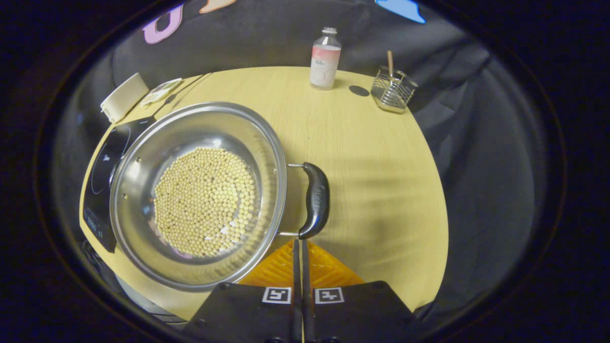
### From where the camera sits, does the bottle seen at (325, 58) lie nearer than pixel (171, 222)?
Nope.

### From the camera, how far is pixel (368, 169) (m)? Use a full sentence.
The camera sees pixel (368, 169) at a depth of 0.248 meters.

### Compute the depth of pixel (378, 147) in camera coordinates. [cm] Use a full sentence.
The range from the camera to pixel (378, 147) is 27.4 centimeters.

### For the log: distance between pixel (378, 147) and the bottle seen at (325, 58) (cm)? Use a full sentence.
The vector from pixel (378, 147) to the bottle seen at (325, 58) has a length of 24.1 centimeters.

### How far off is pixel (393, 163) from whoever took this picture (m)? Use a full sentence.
The depth of pixel (393, 163) is 0.259 meters.

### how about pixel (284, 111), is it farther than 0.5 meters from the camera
Nope.

